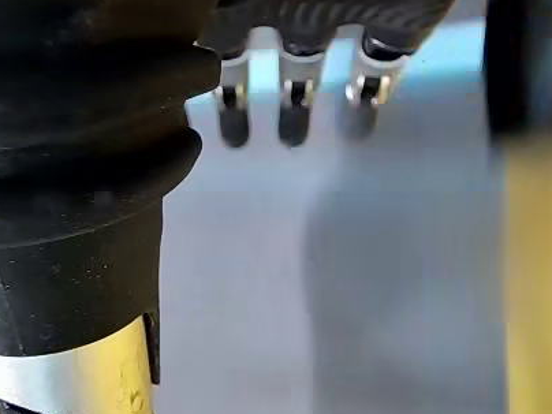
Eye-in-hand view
What is the depth value of the point at <67, 298>, in inches? Tell me briefly. Roughly 2.9 in.
How far away from the viewer does the point at <338, 15> sit, in inches? Tell me briefly. 3.8 in or so.
How far is the point at <99, 267> from where the picture was taken, in inches? Tell me briefly. Roughly 2.9 in from the viewpoint.
